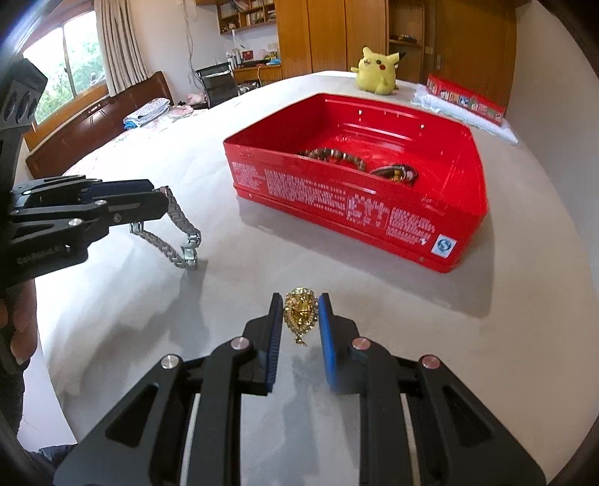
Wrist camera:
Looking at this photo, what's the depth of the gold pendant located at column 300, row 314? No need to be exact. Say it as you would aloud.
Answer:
twelve centimetres
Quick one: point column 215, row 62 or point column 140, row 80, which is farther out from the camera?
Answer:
point column 215, row 62
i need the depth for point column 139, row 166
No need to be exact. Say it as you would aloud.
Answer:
thirty-seven centimetres
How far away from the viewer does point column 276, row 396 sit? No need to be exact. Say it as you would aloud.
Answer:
twelve centimetres
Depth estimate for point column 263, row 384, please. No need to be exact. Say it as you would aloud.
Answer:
six centimetres
